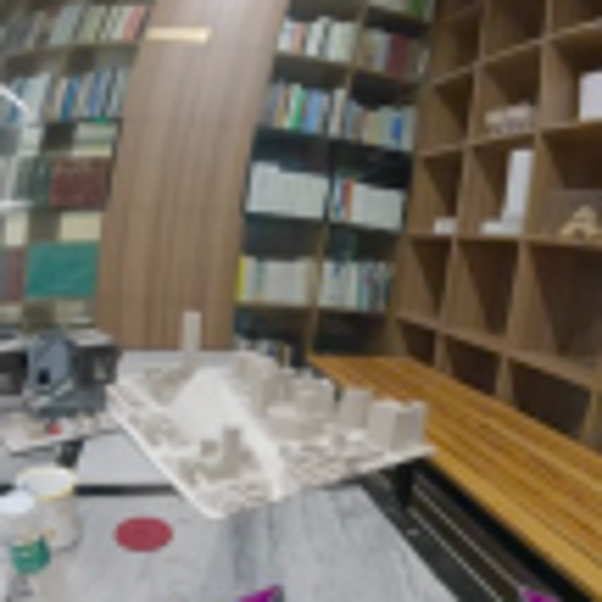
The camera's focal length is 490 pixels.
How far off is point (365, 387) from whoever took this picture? 6.2ft
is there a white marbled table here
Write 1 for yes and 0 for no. 1
